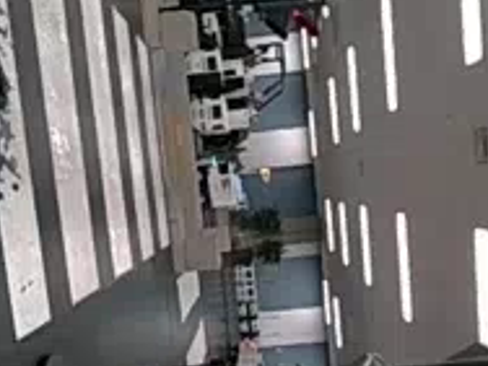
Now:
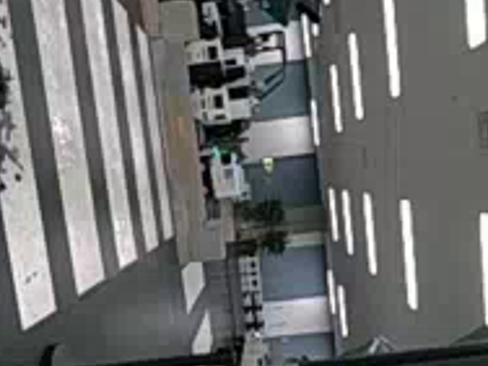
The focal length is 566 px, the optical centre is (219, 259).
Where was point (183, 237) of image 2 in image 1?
[178, 246]
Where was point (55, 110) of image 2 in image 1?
[54, 120]
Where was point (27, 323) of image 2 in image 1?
[21, 332]
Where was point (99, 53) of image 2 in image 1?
[99, 63]
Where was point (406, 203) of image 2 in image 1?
[401, 216]
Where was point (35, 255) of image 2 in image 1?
[31, 265]
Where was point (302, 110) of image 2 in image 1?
[300, 121]
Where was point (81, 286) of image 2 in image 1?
[76, 296]
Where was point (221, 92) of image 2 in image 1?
[220, 102]
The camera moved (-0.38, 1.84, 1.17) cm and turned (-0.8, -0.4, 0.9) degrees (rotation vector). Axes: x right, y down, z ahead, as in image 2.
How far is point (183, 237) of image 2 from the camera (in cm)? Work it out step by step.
Same point in image 1: (178, 246)
Lens distortion: small
With the camera's turn undone = (178, 246) rotated by (0.8, 0.4, -0.9) degrees = (182, 239)
Disparity in y = 239 - 237 = 2 px, too small to triangulate
Depth by eye ≈ 661.2 cm
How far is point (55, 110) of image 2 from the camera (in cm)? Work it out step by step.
Same point in image 1: (54, 120)
Lens distortion: small
With the camera's turn undone = (54, 120) rotated by (0.8, 0.4, -0.9) degrees = (55, 114)
Disparity in y = 114 - 110 = 4 px, too small to triangulate
Depth by eye ≈ 316.4 cm
